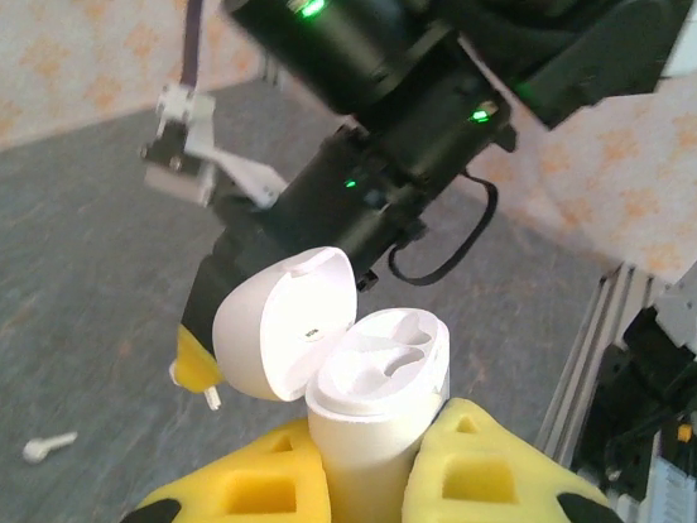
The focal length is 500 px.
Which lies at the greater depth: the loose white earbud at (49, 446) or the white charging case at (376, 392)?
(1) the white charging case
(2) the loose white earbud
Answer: 2
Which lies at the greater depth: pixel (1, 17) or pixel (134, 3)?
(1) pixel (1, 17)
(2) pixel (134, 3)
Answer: 2
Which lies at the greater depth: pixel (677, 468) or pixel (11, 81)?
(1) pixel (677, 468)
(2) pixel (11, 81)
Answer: 2
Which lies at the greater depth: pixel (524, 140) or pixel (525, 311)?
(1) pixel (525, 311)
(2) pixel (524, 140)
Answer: 2
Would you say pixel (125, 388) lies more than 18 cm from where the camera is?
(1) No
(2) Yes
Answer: 2
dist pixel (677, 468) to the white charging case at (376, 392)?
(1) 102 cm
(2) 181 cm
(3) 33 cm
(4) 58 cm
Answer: 4
